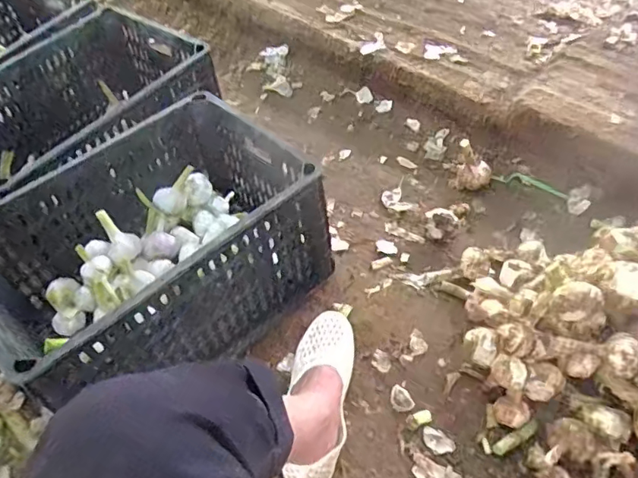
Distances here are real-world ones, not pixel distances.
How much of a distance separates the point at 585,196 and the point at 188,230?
0.68 metres

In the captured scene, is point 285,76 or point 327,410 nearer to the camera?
point 327,410

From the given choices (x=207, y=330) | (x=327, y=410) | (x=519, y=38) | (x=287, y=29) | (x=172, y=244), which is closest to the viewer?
(x=327, y=410)

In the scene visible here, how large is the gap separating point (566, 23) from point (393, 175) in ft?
1.62

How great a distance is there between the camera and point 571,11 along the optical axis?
1.12 metres

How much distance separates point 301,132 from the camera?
1085 mm

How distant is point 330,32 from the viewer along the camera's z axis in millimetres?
1121

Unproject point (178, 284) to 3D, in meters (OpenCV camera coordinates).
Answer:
(-0.168, 0.055, 0.626)

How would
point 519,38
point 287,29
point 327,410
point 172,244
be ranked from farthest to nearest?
point 287,29 > point 519,38 > point 172,244 > point 327,410

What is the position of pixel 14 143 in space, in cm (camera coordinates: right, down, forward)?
(-58.1, -18.1, 98.9)

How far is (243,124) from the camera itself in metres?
0.80

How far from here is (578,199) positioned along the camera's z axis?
0.90m

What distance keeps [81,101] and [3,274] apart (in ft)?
1.67

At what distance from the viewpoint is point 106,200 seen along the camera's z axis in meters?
0.85

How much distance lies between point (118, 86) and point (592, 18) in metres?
1.01

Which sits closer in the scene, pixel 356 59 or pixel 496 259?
pixel 496 259

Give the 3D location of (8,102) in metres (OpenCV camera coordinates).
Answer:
(-0.577, -0.253, 0.965)

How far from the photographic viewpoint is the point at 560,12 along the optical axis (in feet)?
3.66

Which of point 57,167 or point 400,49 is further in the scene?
point 400,49

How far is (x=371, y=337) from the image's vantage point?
0.79m

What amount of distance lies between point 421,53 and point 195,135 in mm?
487

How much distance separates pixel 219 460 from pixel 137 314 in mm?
325

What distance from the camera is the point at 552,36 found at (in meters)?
1.06
